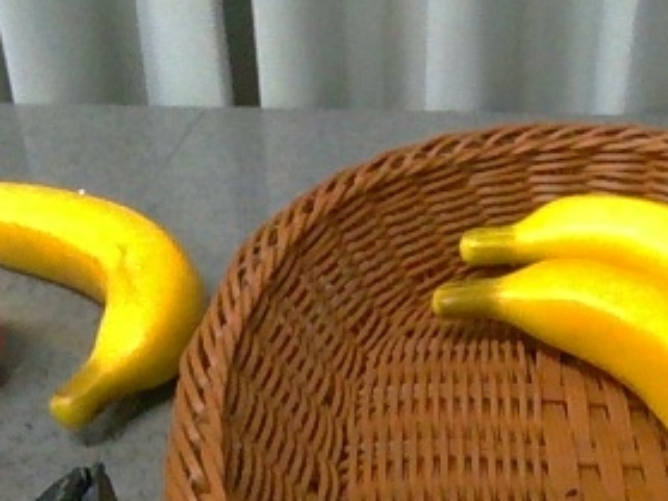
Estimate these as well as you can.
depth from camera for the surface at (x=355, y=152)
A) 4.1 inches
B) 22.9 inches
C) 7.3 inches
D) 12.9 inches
B)
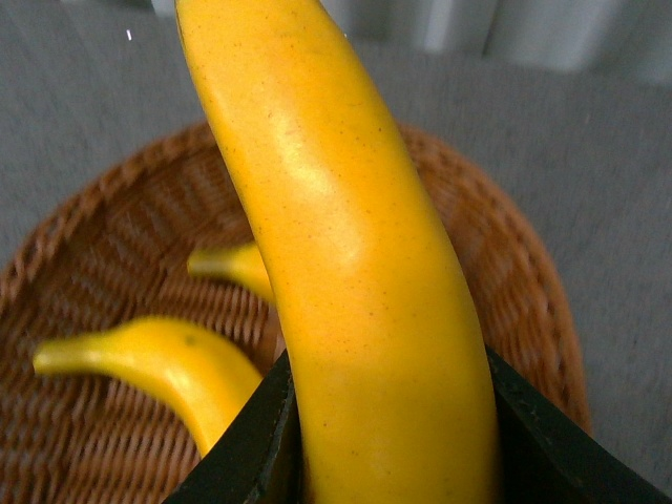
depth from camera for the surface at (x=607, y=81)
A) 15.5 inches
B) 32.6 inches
A)
